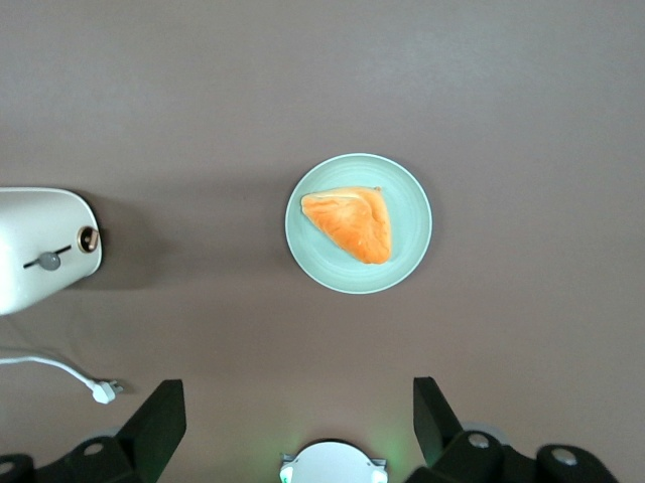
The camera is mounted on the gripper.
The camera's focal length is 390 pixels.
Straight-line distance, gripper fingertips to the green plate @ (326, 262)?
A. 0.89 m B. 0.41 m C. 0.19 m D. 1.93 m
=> B.
